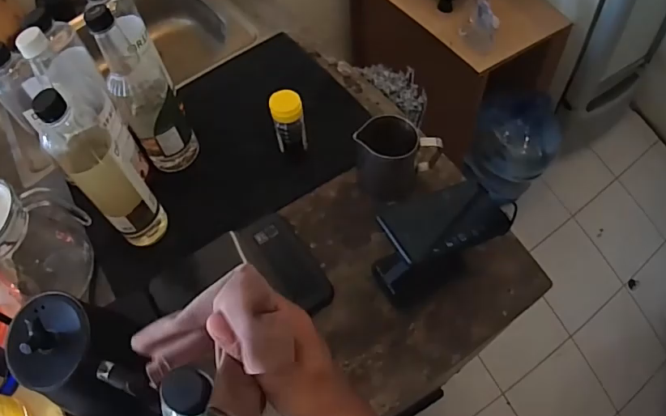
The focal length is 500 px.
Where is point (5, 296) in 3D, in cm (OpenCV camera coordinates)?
(-45.5, 11.5, 58.1)

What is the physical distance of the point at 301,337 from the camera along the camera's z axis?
0.331 metres

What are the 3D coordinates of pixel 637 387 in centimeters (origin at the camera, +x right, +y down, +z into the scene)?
(96.1, 47.8, 123.6)

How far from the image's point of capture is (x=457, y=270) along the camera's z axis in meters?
0.599

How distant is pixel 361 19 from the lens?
142.4 centimetres

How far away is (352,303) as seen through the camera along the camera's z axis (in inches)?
23.19

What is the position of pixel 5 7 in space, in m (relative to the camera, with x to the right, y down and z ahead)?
(-0.624, -0.442, 0.792)

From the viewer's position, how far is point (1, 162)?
2.342ft

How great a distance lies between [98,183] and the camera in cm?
49.9

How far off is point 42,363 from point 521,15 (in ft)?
4.147

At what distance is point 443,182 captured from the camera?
67.2 cm

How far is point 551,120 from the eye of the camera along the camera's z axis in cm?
123.5

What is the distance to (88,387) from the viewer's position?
48.5 centimetres
